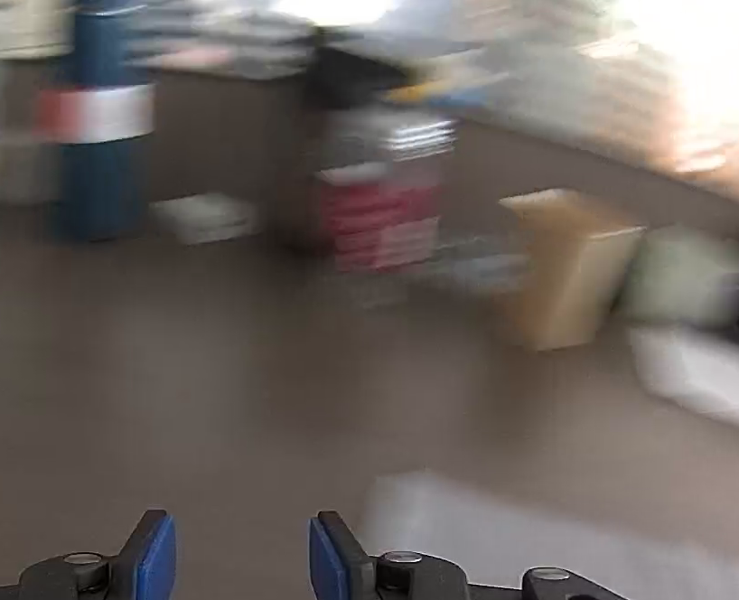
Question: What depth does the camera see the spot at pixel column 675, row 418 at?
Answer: Its depth is about 16.8 inches.

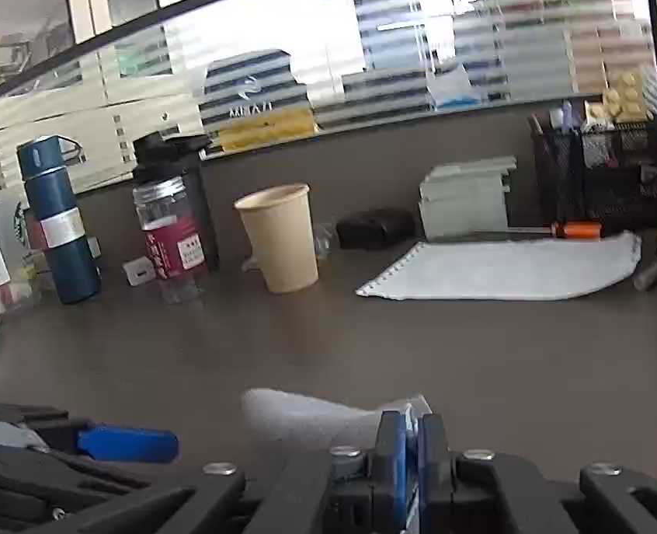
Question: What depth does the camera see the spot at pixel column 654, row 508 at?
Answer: Its depth is about 2.8 inches.

